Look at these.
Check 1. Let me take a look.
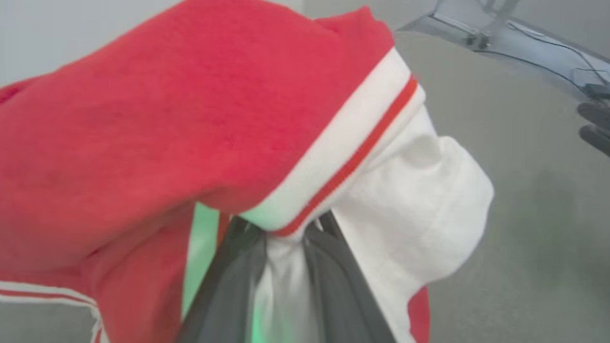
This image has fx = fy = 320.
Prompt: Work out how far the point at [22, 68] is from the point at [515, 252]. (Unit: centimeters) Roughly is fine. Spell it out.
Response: Fifty-two centimetres

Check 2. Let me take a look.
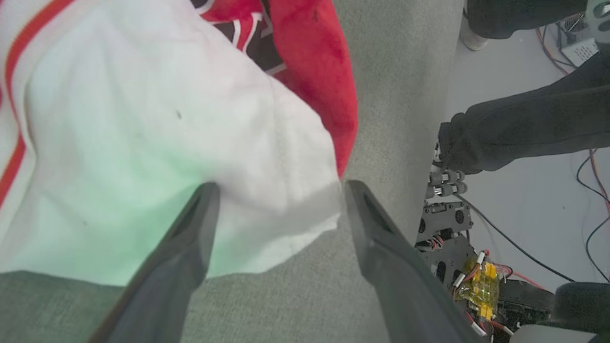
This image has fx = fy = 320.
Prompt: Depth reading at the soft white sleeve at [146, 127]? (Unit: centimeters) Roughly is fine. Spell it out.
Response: Ten centimetres

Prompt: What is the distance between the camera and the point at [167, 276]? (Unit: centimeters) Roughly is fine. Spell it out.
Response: Seven centimetres

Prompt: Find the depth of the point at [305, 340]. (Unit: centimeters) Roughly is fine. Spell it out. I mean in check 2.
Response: Nineteen centimetres

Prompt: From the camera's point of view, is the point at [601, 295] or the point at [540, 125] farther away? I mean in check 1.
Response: The point at [540, 125]

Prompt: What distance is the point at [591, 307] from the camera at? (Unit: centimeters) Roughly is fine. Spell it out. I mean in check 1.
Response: Thirty centimetres

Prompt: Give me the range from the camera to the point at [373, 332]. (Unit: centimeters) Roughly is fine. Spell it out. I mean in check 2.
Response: Twenty-two centimetres

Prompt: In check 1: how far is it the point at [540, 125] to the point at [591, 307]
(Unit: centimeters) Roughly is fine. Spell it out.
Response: Twenty-six centimetres

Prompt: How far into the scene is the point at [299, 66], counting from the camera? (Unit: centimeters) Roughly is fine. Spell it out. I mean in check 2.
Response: Fourteen centimetres

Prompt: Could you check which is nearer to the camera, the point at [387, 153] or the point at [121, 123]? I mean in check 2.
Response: The point at [121, 123]

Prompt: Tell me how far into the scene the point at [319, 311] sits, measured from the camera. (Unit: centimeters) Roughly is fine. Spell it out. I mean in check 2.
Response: Nineteen centimetres

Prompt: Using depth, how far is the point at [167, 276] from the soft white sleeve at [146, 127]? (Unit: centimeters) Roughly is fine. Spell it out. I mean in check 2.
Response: Five centimetres

